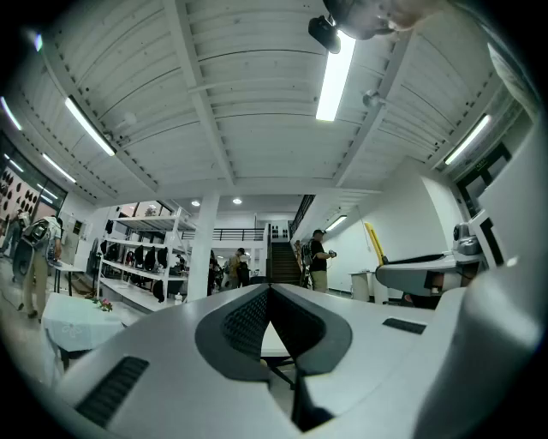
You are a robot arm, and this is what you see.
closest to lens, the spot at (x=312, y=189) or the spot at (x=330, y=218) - the spot at (x=312, y=189)
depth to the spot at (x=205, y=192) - 2.30 metres
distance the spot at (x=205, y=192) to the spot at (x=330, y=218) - 3.86 metres
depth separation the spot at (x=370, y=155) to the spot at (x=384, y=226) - 0.65 metres
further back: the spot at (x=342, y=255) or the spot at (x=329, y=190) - the spot at (x=342, y=255)
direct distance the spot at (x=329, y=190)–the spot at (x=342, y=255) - 2.84 metres
